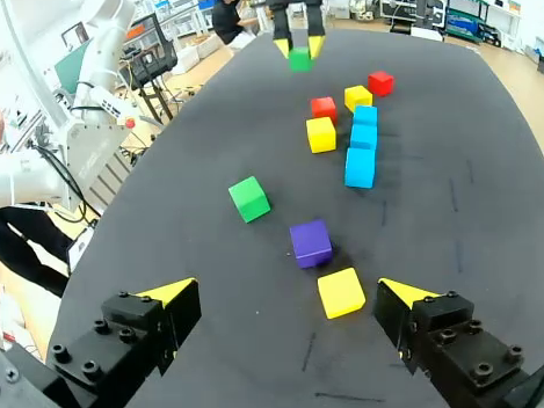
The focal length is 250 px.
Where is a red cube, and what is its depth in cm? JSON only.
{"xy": [379, 80], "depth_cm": 34.2}
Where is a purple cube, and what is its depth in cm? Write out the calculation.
Location: (310, 240)
Edges: (306, 223), (317, 264)
Apparent size = √((317 − 306)² + (264 − 223)²) = 42 px
Real size ≈ 3.6 cm
Depth = focal length × real size / apparent size = 250 × 3.6 / 42 = 21.4 cm
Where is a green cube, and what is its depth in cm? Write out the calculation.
Location: (251, 202)
Edges: (241, 181), (258, 215)
Apparent size = √((258 − 241)² + (215 − 181)²) = 38 px
Real size ≈ 3.9 cm
Depth = focal length × real size / apparent size = 250 × 3.9 / 38 = 25.7 cm
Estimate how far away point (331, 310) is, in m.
0.17
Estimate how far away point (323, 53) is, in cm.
49.1
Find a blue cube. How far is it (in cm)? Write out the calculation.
Location: (360, 159)
Edges: (358, 186), (361, 149)
Apparent size = √((361 − 358)² + (186 − 149)²) = 37 px
Real size ≈ 4.0 cm
Depth = focal length × real size / apparent size = 250 × 4.0 / 37 = 27.0 cm
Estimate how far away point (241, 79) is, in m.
0.46
